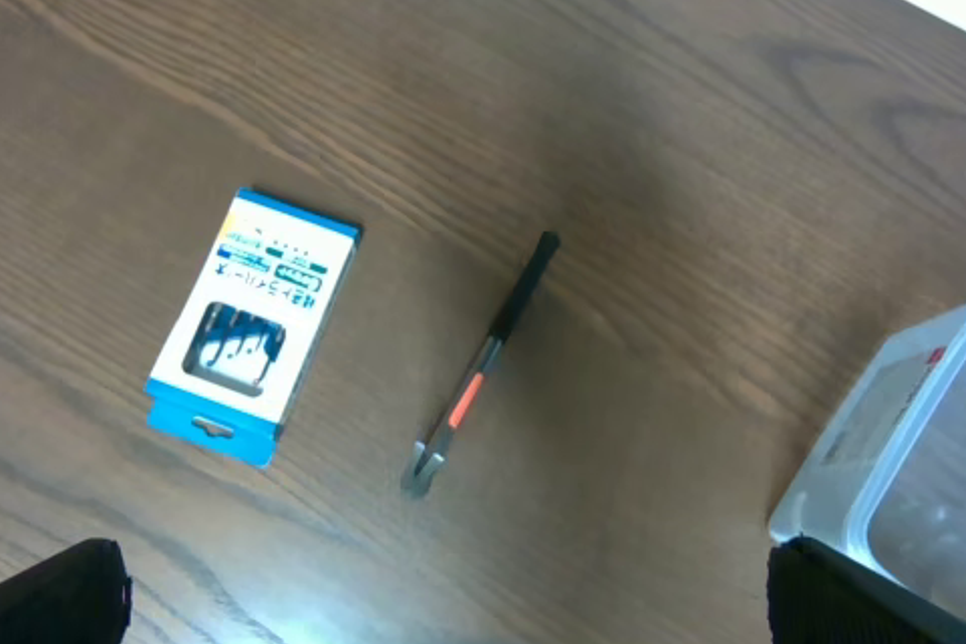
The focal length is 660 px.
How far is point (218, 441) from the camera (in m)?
0.38
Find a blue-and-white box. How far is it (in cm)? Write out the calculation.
Pixel: (228, 375)
Endpoints: (200, 443), (295, 208)
Size in the image = sqrt((295 - 200)**2 + (443 - 208)**2) = 253 px
Real size ~ 14.9 cm
Depth = focal length * real size / size in the image = 660 * 14.9 / 253 = 38.9 cm
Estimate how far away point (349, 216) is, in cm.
42.0
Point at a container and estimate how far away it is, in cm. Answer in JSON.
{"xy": [942, 484], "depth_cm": 40.6}
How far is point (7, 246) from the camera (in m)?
0.40
